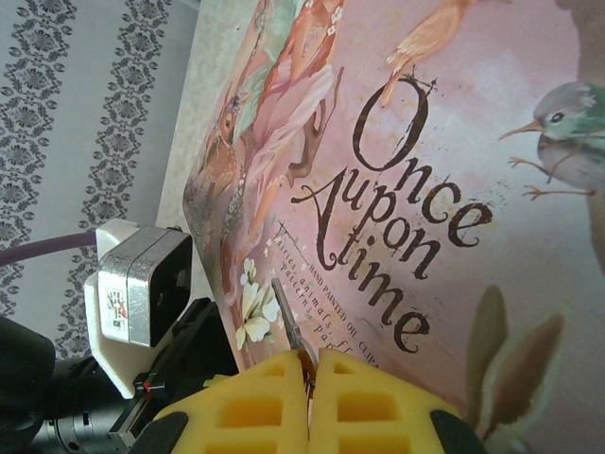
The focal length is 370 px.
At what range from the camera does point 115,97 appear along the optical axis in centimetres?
63.3

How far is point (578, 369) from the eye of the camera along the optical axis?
2.40 inches

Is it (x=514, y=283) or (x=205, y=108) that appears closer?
(x=514, y=283)

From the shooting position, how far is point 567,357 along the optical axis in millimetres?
62

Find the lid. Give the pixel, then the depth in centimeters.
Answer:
(444, 170), 8.8 centimeters

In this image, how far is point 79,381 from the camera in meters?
0.19

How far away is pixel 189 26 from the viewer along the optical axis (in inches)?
26.97

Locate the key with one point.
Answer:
(286,317)

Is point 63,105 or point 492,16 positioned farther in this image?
point 63,105

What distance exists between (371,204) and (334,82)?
0.05m

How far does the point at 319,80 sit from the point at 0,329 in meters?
0.18

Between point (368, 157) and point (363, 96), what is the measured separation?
0.069 ft

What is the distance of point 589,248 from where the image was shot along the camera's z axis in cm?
6.2

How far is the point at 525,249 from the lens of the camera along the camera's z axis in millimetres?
71

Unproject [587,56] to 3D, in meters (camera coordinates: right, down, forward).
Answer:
(0.052, -0.032, 0.067)

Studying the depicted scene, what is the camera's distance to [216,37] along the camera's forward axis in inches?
20.44

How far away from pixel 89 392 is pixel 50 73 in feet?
1.92

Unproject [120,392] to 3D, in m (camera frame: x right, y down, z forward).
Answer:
(-0.088, 0.078, 0.177)

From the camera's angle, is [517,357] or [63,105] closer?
[517,357]
